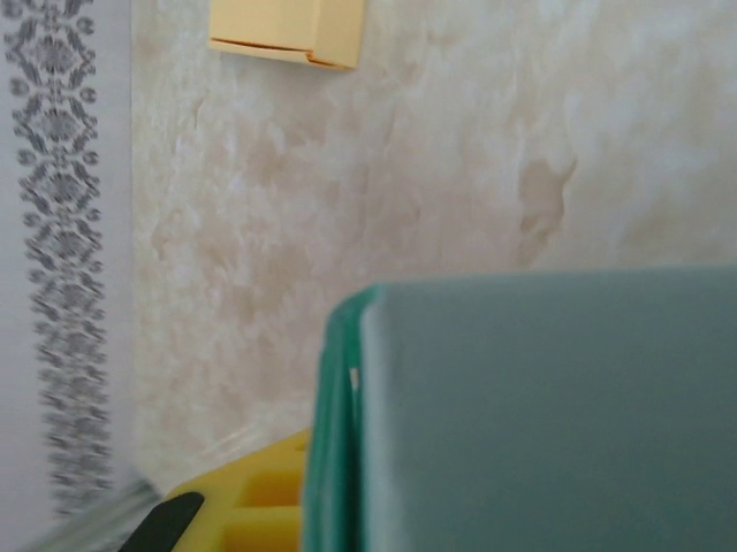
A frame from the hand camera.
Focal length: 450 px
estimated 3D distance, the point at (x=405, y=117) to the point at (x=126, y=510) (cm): 65.7
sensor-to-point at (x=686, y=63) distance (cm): 19.3
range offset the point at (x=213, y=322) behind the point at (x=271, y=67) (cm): 11.4
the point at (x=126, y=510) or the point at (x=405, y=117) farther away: point at (x=126, y=510)
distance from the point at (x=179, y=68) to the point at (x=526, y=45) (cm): 31.3
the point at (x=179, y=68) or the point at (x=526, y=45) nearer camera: point at (x=526, y=45)
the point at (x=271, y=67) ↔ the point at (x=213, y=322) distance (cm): 24.6
